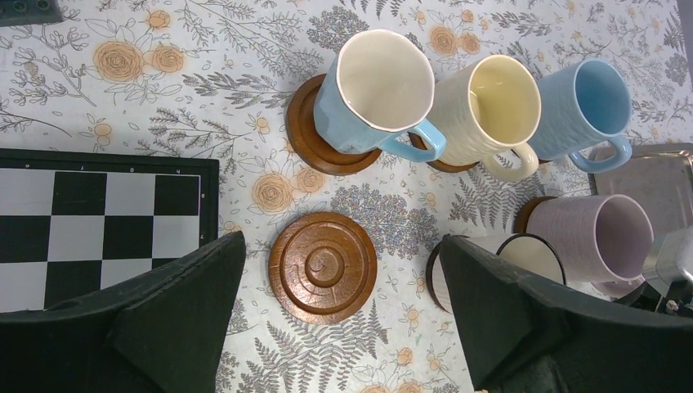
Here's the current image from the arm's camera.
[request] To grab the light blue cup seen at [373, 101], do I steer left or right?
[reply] right
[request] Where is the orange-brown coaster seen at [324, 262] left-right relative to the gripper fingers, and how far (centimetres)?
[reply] 2.2 centimetres left
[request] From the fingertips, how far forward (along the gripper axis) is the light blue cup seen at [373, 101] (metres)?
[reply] about 0.216 metres
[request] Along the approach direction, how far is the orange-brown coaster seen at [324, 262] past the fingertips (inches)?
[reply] about 3.8 inches
